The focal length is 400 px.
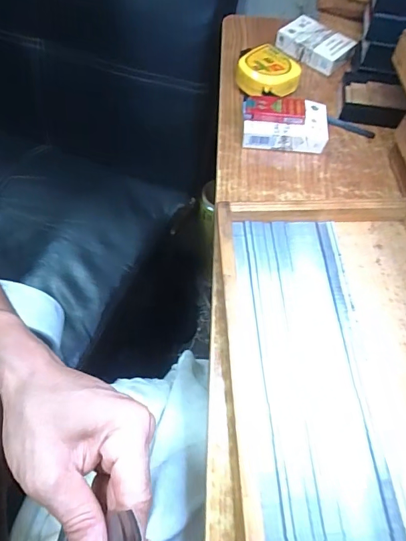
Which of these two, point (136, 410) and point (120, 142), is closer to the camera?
point (136, 410)

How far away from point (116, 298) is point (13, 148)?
0.59m

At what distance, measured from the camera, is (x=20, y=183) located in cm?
85.7

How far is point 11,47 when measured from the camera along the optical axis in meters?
0.84

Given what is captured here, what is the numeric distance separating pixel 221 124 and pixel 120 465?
367 millimetres

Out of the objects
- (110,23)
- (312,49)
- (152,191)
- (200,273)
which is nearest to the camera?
(312,49)

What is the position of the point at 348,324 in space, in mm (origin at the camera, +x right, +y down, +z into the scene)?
(125, 46, 343)

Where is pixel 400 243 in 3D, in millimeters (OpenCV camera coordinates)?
(191, -26, 384)

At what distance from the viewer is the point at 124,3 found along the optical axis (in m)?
0.71

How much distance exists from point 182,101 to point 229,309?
1.979 ft

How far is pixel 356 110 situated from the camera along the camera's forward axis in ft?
1.52

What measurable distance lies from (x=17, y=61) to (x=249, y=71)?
62.4cm

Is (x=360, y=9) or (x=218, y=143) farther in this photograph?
(x=360, y=9)

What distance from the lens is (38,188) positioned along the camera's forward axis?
0.85 m

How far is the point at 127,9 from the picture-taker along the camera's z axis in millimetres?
713

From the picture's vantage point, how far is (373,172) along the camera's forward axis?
436 mm

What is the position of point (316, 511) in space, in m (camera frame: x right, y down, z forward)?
(0.077, 0.163, 0.271)

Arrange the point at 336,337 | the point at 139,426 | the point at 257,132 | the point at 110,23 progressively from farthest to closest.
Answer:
the point at 110,23 → the point at 257,132 → the point at 336,337 → the point at 139,426

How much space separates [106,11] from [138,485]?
770mm

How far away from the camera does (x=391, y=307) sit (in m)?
0.35

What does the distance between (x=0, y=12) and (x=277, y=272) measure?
0.81 metres

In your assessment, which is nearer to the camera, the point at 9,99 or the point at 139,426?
the point at 139,426

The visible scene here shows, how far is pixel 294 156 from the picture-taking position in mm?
444
